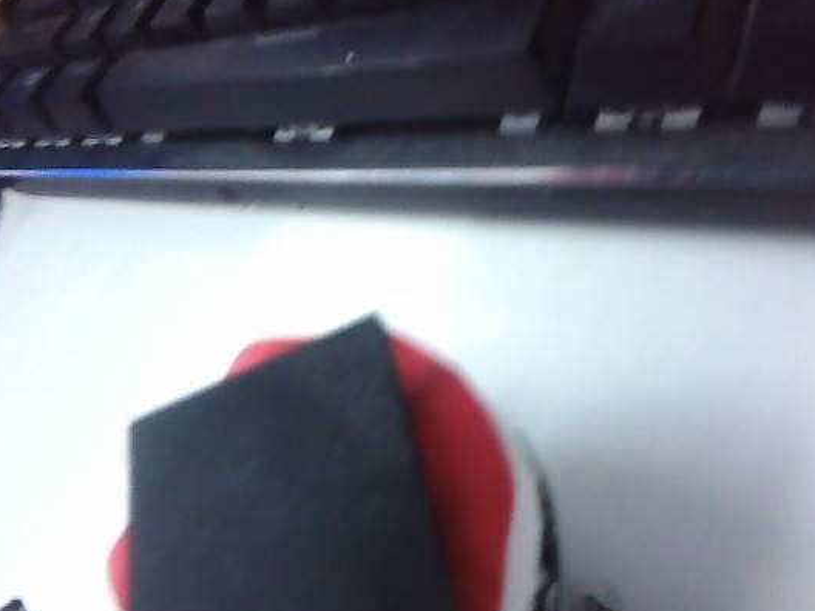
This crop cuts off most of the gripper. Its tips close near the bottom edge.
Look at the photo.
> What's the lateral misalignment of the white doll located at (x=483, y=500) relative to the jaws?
Approximately 2.1 cm to the right.
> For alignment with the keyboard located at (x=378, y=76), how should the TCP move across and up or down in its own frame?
Move 0.9 cm to the right and 5.5 cm up.
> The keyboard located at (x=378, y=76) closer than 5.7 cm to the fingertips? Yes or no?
no
